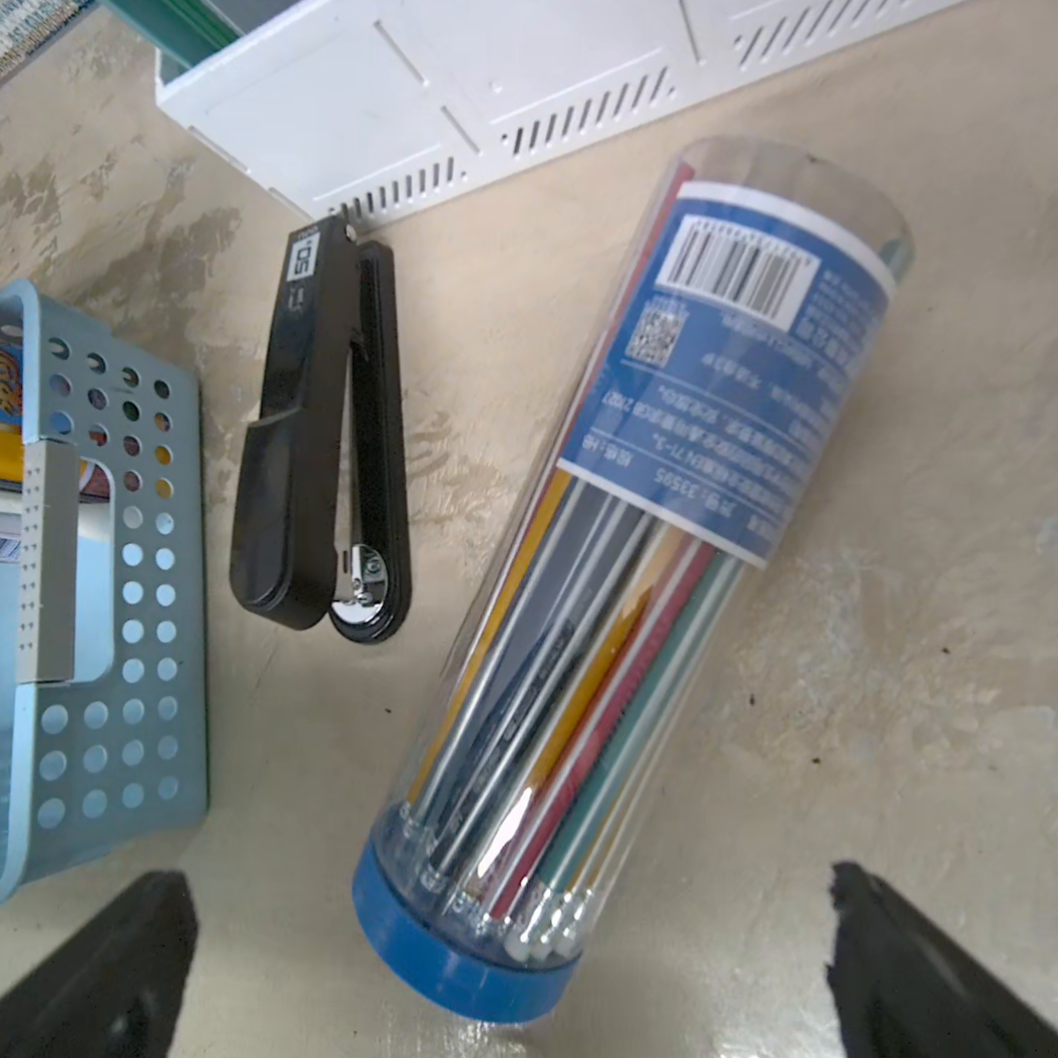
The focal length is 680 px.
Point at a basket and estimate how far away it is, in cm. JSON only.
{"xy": [80, 658], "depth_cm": 25.2}
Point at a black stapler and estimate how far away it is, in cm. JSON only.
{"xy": [301, 575], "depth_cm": 21.6}
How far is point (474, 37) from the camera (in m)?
0.202
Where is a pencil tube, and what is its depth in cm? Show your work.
Location: (768, 261)
Opposite edges: (431, 998), (814, 159)
Apparent span = sqrt((814 - 431)^2 + (998 - 159)^2) = 922 px
True span: about 20.3 cm
Distance from the camera = focal length * true span / apparent span = 680 * 20.3 / 922 = 15.0 cm
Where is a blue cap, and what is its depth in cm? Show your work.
Location: (494, 993)
Opposite edges: (353, 896), (551, 1007)
Apparent span = sqrt((551 - 353)^2 + (1007 - 896)^2) = 227 px
True span: about 5.8 cm
Distance from the camera = focal length * true span / apparent span = 680 * 5.8 / 227 = 17.4 cm
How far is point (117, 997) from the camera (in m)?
0.080
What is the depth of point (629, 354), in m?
0.163
